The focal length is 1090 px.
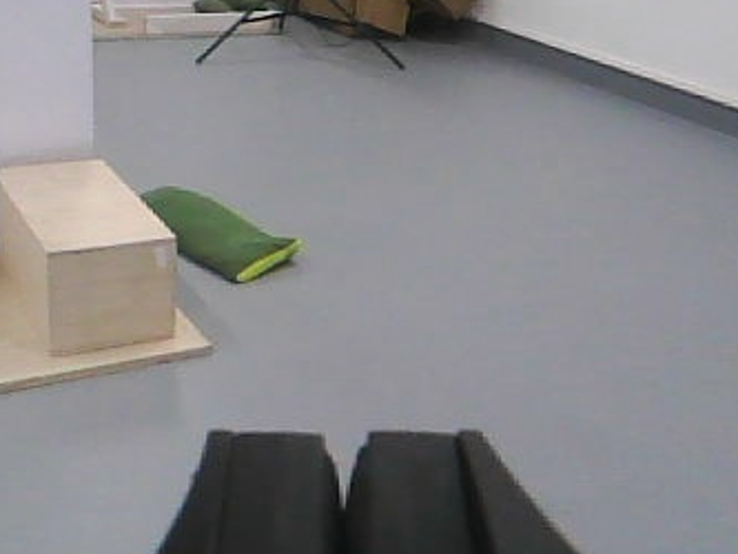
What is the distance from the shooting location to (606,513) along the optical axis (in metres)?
1.669

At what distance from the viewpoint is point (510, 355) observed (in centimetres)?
211.2

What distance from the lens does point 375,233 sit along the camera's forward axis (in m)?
2.654

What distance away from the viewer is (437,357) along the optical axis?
2.078 meters

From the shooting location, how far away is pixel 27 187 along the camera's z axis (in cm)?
212.3

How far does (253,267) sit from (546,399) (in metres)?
0.701

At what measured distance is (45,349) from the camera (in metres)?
1.937

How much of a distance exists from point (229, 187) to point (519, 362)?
3.609 feet

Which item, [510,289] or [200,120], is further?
[200,120]

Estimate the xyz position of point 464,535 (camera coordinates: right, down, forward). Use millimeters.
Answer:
(10, 27, 117)

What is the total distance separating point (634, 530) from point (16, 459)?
920 mm

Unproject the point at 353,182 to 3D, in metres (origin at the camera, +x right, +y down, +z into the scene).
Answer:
(-0.043, -0.257, 2.991)

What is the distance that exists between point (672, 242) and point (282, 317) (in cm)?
109.5

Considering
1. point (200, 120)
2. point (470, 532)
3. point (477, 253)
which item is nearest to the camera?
point (470, 532)

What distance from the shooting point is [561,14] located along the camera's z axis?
437.4 cm

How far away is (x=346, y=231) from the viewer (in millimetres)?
2655

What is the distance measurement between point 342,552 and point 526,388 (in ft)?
6.281

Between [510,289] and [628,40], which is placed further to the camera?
[628,40]

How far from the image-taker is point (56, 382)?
6.145 ft

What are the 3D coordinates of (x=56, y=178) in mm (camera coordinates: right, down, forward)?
(-627, -198, 2188)

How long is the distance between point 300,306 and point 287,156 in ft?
3.390

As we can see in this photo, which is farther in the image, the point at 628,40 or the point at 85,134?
the point at 628,40

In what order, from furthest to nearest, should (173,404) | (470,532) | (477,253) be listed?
(477,253), (173,404), (470,532)
